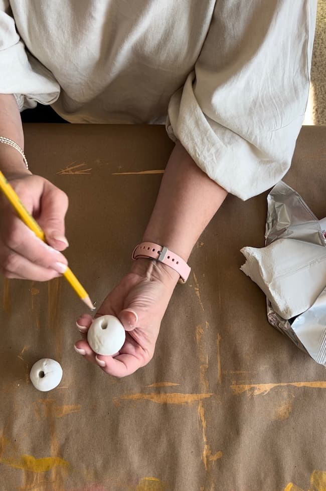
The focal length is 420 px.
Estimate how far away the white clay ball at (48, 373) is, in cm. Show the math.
Endpoints: (46, 358), (46, 392)
True size ≈ 4.3 cm
Apparent size = 392 - 358 = 34 px
Distance from the camera = focal length · true size / apparent size = 420 · 4.3 / 34 = 53.1 cm
